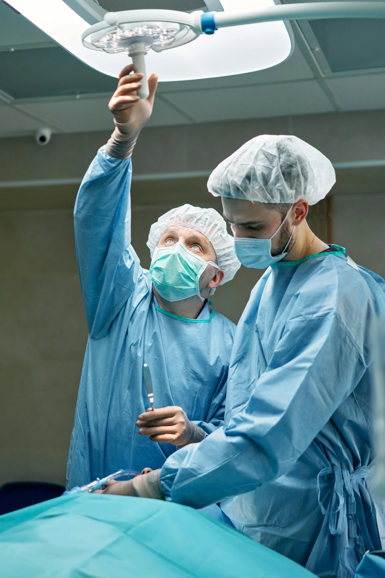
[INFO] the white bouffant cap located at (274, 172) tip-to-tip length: 0.29 m
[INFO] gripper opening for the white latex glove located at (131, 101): 0.10 m
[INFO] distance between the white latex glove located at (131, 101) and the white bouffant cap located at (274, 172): 0.37 m
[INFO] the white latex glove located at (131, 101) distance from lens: 2.01 m
